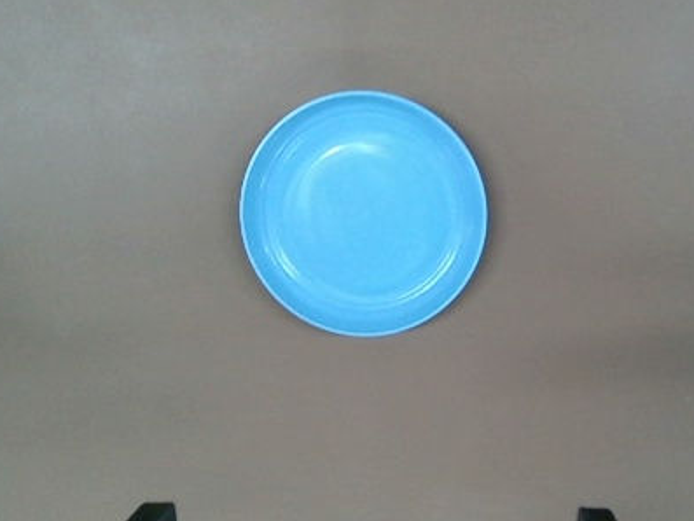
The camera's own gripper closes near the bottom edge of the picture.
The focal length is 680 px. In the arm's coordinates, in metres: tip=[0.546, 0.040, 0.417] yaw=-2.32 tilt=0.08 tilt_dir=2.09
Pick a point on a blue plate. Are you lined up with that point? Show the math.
Blue plate: pixel (362, 193)
Spot straight below the gripper: (421, 249)
Offset right in the image ~ -0.048 m
Offset up in the image ~ 0.047 m
Image right, in the arm's axes = (cos(yaw), sin(yaw)) = (cos(-2.32), sin(-2.32)) = (-0.681, -0.732)
Image up, in the arm's axes = (-sin(yaw), cos(yaw)) = (0.732, -0.681)
Move = offset right * image right + offset up * image up = -0.048 * (-0.681, -0.732) + 0.047 * (0.732, -0.681) = (0.067, 0.003) m
Goal = tip + move = (0.546, 0.040) + (0.067, 0.003) = (0.613, 0.043) m
Distance to move = sqrt(0.067**2 + 0.003**2) = 0.067 m
Lined up (within 0.02 m)? 0.067 >= 0.02, so no
